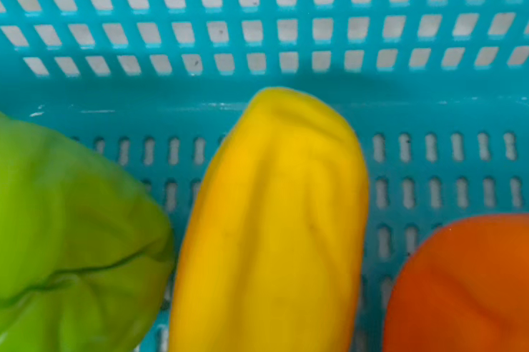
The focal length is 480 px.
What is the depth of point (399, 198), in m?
0.160
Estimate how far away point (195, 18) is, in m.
0.140
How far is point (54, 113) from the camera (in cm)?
17.6
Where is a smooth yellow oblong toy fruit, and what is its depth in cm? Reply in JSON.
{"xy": [267, 281], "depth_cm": 10.9}
